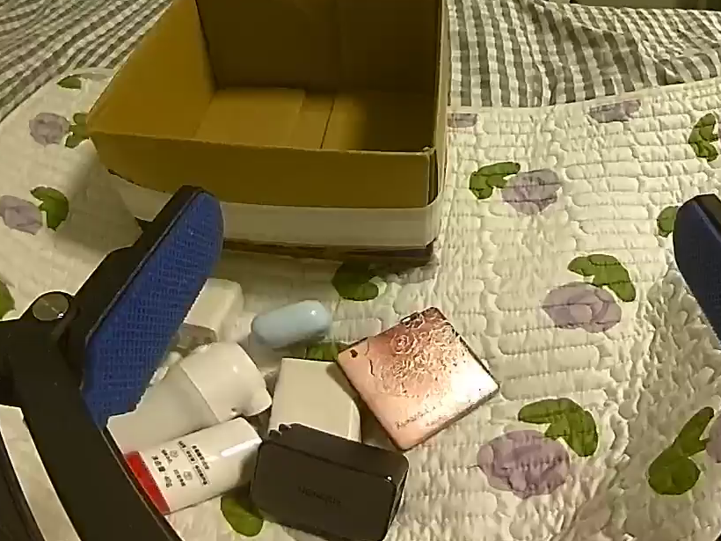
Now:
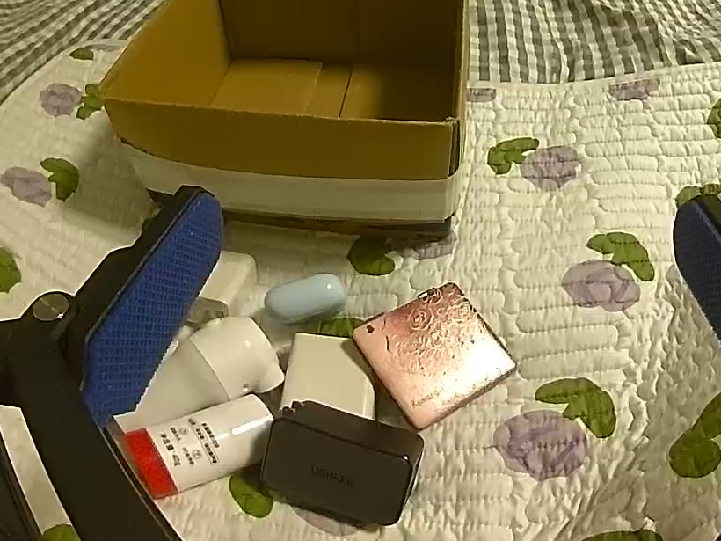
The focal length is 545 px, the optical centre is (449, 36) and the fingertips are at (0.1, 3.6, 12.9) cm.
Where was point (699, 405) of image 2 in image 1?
[678, 423]
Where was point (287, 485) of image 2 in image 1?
[276, 505]
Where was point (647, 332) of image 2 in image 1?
[628, 351]
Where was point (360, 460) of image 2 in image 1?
[346, 480]
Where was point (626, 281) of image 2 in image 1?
[607, 303]
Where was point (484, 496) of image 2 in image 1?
[469, 514]
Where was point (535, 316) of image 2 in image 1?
[516, 338]
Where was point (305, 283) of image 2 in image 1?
[290, 309]
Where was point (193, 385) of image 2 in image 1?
[183, 409]
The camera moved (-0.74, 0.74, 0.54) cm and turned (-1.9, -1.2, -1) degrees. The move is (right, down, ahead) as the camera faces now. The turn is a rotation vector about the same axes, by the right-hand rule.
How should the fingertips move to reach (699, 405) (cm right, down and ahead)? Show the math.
Match in image 1: (678, 423)
Lens distortion: too large to triangulate
Estimated depth ≈ 19.9 cm
Right of the camera ≈ 12.2 cm
Down from the camera ≈ 18.0 cm
Offset = (right, down, depth) - fingertips = (12.2, 18.0, 19.9) - (0.1, 3.6, 12.9) = (12.1, 14.4, 7.0) cm
Would closing now pinch that exact spot? no
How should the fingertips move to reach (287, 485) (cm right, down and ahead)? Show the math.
Match in image 1: (276, 505)
Lens distortion: too large to triangulate
Estimated depth ≈ 17.3 cm
Right of the camera ≈ -7.2 cm
Down from the camera ≈ 20.1 cm
Offset = (right, down, depth) - fingertips = (-7.2, 20.1, 17.3) - (0.1, 3.6, 12.9) = (-7.3, 16.5, 4.4) cm
Would closing now pinch that exact spot? no
